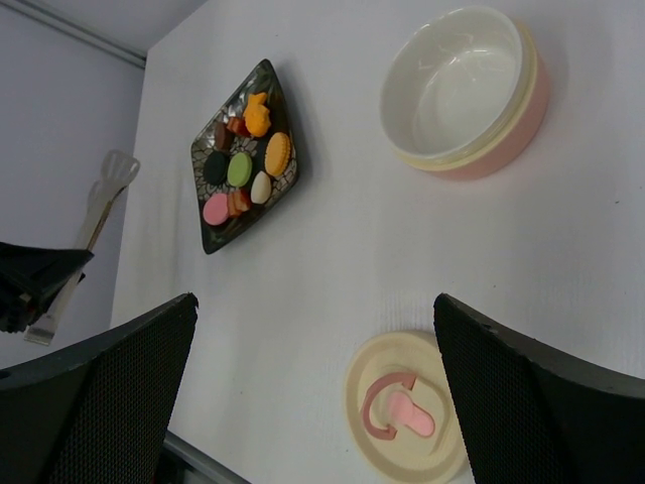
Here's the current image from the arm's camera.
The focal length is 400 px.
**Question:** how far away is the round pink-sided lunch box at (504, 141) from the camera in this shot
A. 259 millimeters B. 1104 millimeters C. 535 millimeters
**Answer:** A

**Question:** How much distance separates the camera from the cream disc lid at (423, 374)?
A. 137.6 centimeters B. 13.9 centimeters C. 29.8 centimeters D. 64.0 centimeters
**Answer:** C

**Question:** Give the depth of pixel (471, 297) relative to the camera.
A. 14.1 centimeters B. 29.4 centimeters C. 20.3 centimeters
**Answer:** B

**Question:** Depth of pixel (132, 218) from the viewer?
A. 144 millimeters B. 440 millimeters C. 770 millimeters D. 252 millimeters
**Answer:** C

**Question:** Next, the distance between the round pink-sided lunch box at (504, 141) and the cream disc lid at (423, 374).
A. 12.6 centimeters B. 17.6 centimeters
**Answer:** B

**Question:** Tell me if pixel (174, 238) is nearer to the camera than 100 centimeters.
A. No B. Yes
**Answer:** B

